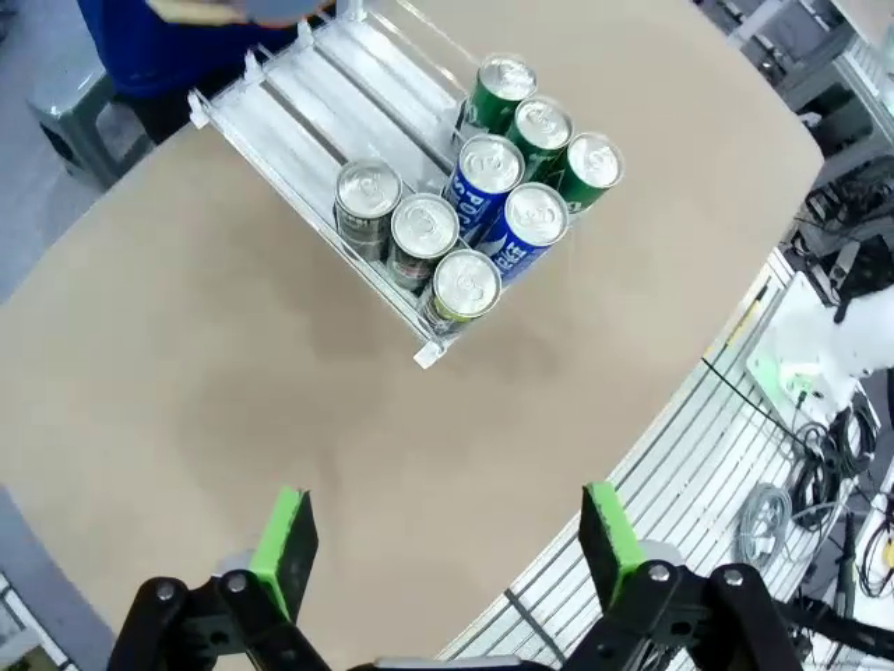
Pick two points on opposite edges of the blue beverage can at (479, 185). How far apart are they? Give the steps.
Real size ≈ 4.6 cm
Edge pixels: (454, 169), (504, 202)
Apparent size = √((504 − 454)² + (202 − 169)²) = 60 px
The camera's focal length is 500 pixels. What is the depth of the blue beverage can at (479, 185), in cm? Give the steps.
Distance = focal length × real size ÷ apparent size = 500 × 4.6 ÷ 60 = 38.3 cm
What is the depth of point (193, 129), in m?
0.473
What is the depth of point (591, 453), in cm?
50.7
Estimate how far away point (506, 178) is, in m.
0.374
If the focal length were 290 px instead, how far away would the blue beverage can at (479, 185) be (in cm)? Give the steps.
Distance = focal length × real size ÷ apparent size = 290 × 4.6 ÷ 60 = 22.2 cm
